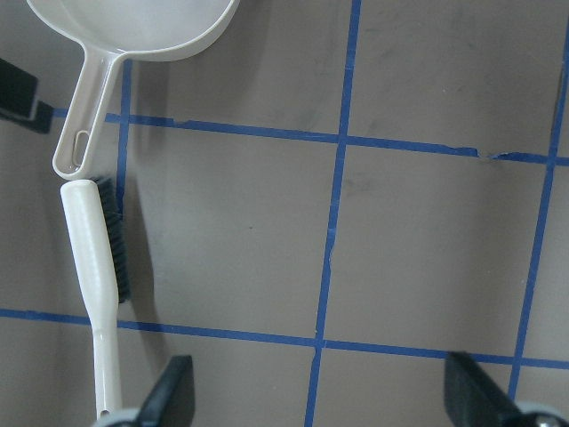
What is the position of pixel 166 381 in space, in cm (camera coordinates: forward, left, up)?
(12.6, 3.6, -5.1)

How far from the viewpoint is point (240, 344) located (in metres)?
0.49

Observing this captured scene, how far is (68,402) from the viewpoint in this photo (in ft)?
1.63

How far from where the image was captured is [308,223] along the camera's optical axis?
0.47 m

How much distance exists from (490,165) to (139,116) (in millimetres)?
397

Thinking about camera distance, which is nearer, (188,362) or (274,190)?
(188,362)

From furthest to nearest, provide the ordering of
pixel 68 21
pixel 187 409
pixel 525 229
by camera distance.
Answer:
pixel 525 229 > pixel 68 21 > pixel 187 409

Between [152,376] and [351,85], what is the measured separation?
1.345 feet

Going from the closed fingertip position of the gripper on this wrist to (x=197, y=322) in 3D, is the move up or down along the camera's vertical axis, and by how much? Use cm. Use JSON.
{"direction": "down", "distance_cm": 6.9}

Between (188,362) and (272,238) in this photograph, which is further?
(272,238)

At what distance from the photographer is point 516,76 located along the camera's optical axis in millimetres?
453

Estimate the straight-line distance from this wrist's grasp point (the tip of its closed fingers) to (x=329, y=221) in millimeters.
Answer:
318

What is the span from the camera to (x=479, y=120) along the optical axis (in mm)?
458

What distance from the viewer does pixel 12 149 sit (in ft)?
1.52

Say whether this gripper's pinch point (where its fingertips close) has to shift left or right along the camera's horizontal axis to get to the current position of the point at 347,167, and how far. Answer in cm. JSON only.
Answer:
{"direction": "right", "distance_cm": 5.7}

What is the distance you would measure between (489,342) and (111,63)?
0.51 m

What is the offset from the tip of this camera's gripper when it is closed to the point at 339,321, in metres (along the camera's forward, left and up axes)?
(0.325, -0.051, -0.068)

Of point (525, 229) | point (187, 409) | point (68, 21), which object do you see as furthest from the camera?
point (525, 229)

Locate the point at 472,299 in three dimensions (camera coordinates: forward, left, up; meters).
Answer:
(0.481, -0.218, -0.099)

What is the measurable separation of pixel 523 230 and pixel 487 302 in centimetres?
9.3

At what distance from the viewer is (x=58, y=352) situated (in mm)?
490

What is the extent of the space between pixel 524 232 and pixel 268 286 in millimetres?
301

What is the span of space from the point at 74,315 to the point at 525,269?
53.0cm

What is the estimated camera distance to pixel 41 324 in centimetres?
48.7

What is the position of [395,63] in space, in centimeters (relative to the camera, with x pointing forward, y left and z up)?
(45.2, -12.0, 16.5)

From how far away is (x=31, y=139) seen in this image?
46.2 centimetres

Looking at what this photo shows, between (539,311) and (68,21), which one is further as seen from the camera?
(539,311)
